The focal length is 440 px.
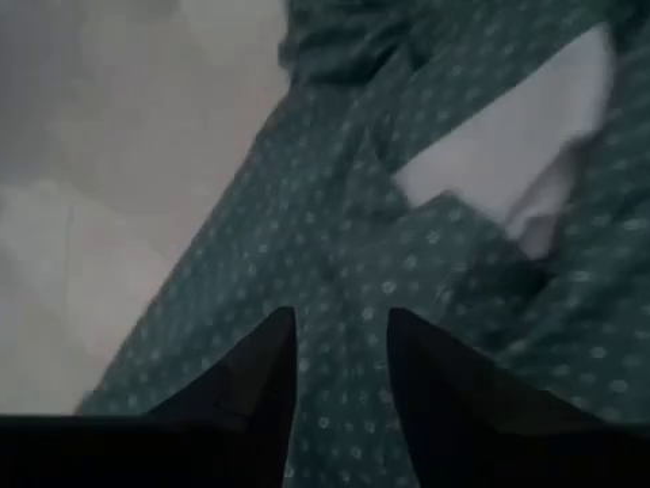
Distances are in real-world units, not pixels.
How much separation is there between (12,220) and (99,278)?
0.264 feet

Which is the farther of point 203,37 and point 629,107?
point 203,37

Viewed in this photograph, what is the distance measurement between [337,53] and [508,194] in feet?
0.345

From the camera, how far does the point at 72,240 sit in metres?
0.223

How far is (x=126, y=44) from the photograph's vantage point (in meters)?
0.285

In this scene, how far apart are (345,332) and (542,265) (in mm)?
70

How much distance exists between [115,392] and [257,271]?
0.254 ft

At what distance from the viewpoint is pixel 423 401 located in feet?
0.266

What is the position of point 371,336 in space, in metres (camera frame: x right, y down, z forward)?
(0.016, 0.031, 0.150)

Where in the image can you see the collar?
[503,149]

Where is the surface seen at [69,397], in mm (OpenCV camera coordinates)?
(-112, 68, 185)

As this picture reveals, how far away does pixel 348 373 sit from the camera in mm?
152

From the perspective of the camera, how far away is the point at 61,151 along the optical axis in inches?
10.03

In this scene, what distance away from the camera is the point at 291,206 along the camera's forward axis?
7.20 inches

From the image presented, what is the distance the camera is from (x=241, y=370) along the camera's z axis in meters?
0.069

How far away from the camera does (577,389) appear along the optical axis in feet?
0.439

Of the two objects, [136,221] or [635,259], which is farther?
[136,221]
